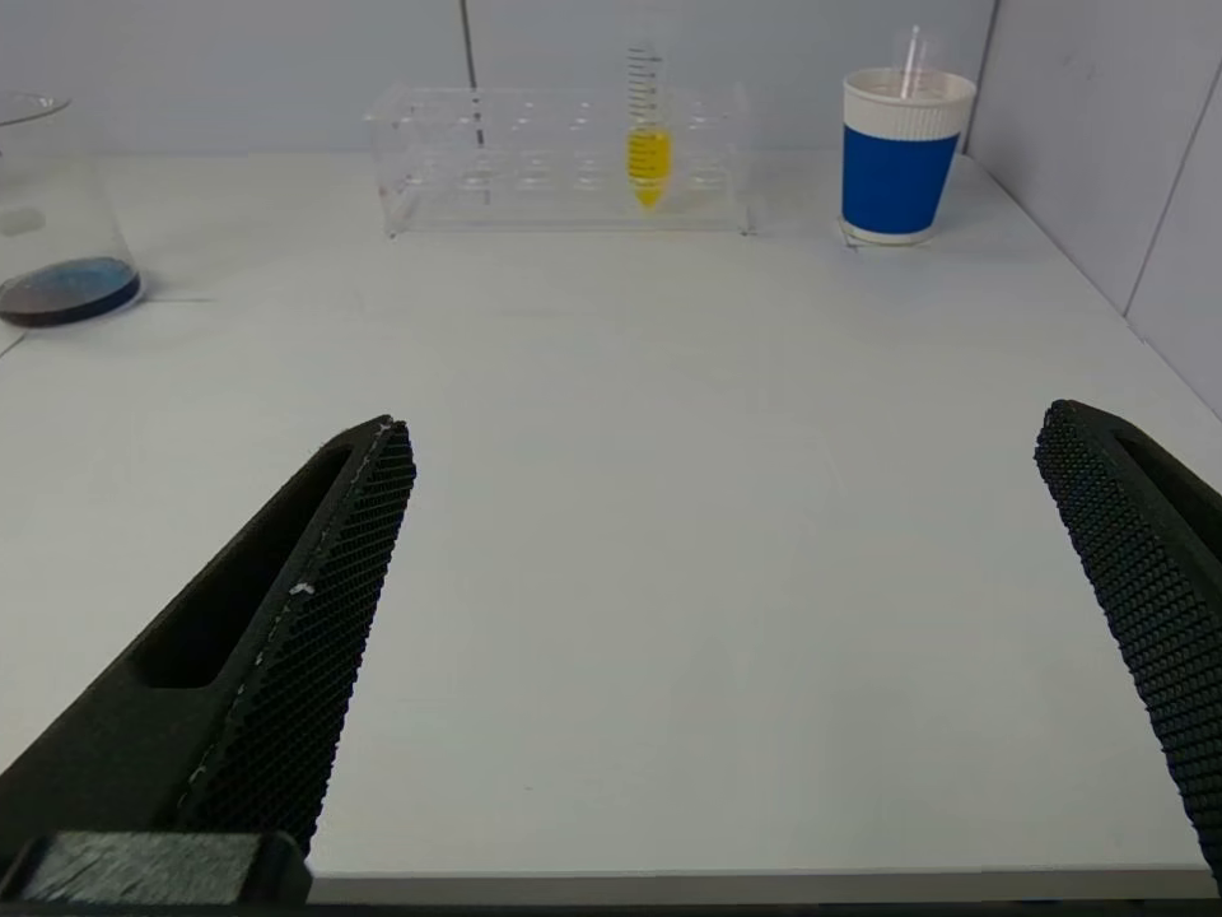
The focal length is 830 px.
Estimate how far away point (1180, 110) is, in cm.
39.8
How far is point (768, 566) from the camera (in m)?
0.296
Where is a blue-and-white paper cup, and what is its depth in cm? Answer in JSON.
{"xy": [901, 131], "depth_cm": 47.1}
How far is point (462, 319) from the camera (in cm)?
44.3
